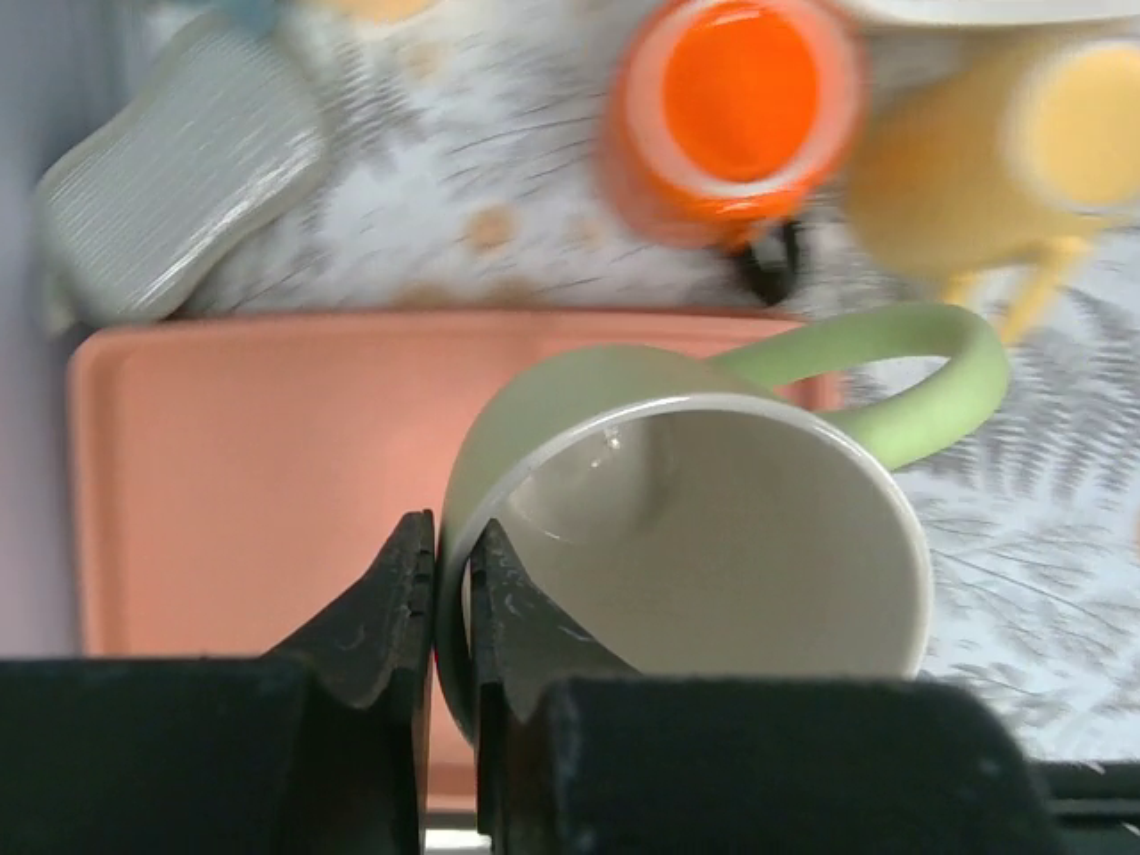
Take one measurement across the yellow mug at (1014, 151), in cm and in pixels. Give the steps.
True span ≈ 7.7 cm
Endpoints: (940, 82), (1098, 230)
Span in pixels = √((1098 - 940)² + (230 - 82)²) = 216 px
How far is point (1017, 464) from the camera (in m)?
0.353
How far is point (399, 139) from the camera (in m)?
0.353
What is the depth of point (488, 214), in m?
0.354
